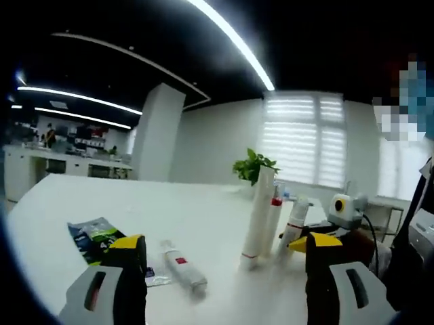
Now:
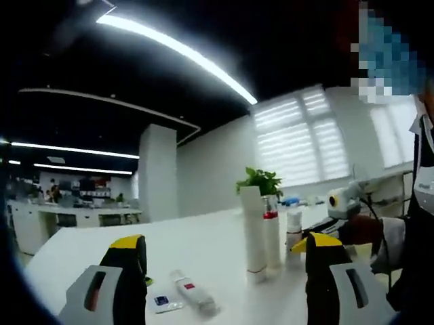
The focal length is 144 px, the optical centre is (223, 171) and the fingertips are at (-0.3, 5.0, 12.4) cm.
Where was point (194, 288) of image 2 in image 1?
[186, 264]
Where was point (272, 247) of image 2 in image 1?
[269, 235]
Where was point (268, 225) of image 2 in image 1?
[272, 211]
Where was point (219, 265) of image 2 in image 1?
[210, 241]
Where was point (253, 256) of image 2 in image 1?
[253, 241]
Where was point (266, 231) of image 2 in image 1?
[269, 218]
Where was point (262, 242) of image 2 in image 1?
[264, 228]
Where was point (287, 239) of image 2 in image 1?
[286, 231]
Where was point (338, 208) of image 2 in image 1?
[342, 215]
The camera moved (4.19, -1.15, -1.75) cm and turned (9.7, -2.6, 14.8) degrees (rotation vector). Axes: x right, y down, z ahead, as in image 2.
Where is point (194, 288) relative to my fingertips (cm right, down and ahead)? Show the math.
Same point in image 1: (186, 264)
Lens distortion: too large to triangulate
Estimated depth ≈ 16.9 cm
Right of the camera ≈ -4.7 cm
Down from the camera ≈ 18.7 cm
From the fingertips = (right, down, depth) - fingertips = (-4.7, 18.7, 16.9) - (-0.3, 5.0, 12.4) = (-4.4, 13.7, 4.5) cm
If I closed now, would that point be between the fingertips? no
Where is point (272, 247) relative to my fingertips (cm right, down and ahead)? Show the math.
Same point in image 1: (269, 235)
Lens distortion: large, but it mostly cancels out here
Corrected for the turn = (269, 235) rotated by (-9.7, 2.6, -14.8) degrees = (301, 251)
Parallax in x = 301 - 272 = 29 px
Pixels from centre = 301 - 223 = 78 px
Depth = (focal length · move right - pixels from centre · move ahead) / parallax = (144 · 4.19 - 78 · (-1.75)) / 29 = (603.36 - (-136.5)) / 29 = 739.86 / 29 = 25.5 cm
Right of the camera ≈ 10.1 cm
Down from the camera ≈ 15.7 cm
From the fingertips = (right, down, depth) - fingertips = (10.1, 15.7, 25.5) - (-0.3, 5.0, 12.4) = (10.4, 10.7, 13.1) cm
If I closed now, would that point be between the fingertips? no
